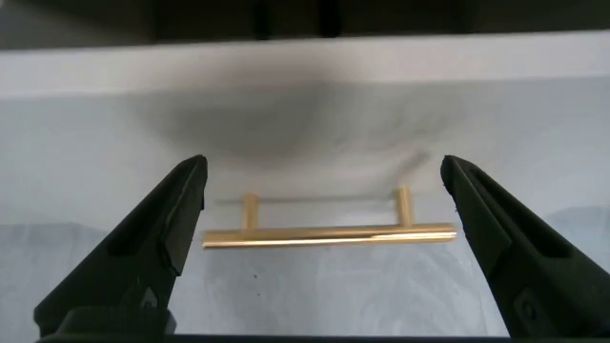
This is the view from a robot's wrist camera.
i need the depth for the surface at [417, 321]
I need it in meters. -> 0.60
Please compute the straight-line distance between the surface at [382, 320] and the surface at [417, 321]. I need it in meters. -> 0.07
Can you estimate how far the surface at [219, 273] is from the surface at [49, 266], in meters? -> 0.38
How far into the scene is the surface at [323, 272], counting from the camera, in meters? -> 0.64
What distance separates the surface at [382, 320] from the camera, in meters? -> 0.61
